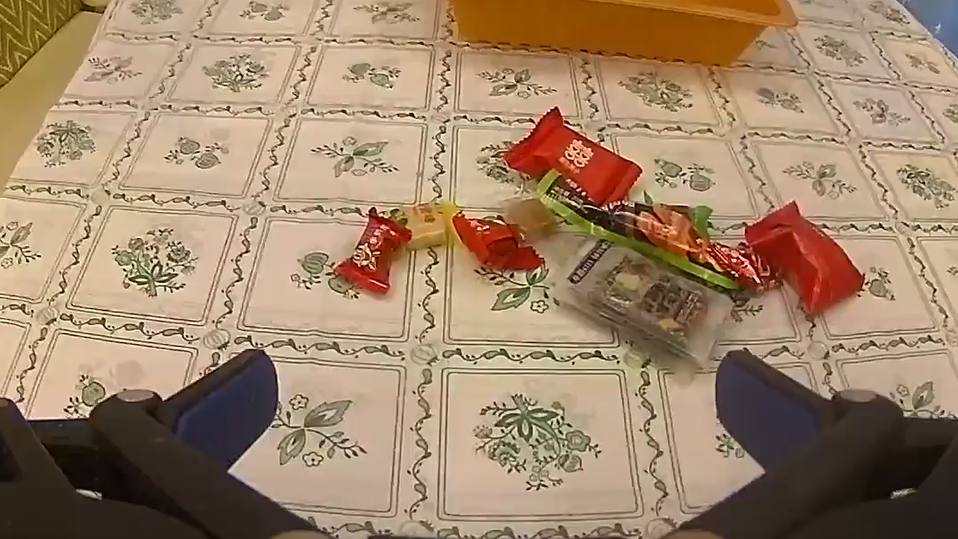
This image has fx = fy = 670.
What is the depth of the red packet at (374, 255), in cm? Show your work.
Actual size ≈ 3.7 cm
Endpoints: (357, 285), (395, 222)
Size in the image = √((395 − 357)² + (285 − 222)²) = 74 px
Distance from the camera = focal length × actual size / size in the image = 670 × 3.7 / 74 = 33.5 cm
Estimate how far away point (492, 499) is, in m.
0.260
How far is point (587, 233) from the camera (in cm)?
33.7
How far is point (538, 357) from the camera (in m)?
0.312
